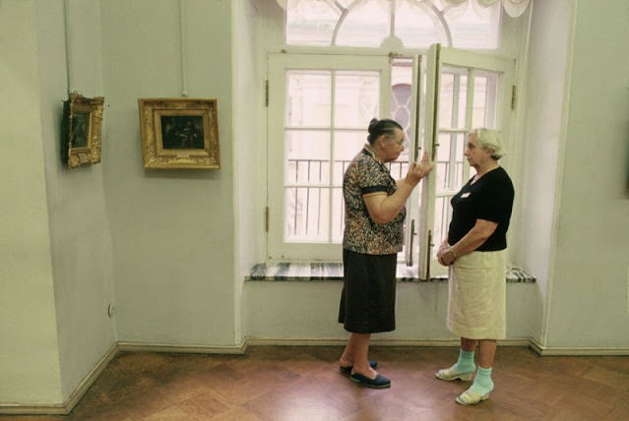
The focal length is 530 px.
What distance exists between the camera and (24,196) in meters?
2.46

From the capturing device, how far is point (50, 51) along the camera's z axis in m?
2.48

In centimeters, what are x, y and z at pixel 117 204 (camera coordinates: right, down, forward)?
(-120, -4, 320)

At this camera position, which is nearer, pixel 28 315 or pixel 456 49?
pixel 28 315

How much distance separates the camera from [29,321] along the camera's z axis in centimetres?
256

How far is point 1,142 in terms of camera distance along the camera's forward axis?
242cm

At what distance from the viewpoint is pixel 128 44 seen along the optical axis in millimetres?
3061

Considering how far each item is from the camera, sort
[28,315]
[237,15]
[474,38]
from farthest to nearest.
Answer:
1. [474,38]
2. [237,15]
3. [28,315]

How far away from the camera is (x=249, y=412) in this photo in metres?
2.72

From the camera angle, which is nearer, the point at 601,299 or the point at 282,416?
the point at 282,416

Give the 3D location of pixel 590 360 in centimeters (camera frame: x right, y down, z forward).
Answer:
(176, 96, 335)

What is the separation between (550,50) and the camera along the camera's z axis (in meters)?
3.31

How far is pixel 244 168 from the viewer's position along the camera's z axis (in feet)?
11.0

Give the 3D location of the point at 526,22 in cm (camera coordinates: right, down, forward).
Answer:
(143, -127, 355)

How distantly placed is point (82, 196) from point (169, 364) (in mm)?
1147

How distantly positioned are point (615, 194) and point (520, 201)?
0.60 meters

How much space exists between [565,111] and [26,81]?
2.93 meters

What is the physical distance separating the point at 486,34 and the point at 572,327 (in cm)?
203

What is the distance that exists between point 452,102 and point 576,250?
47.8 inches

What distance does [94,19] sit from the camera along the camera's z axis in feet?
9.80

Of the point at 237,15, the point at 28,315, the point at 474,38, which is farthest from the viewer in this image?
the point at 474,38

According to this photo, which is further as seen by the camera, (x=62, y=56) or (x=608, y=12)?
(x=608, y=12)

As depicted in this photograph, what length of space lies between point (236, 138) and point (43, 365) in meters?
1.58
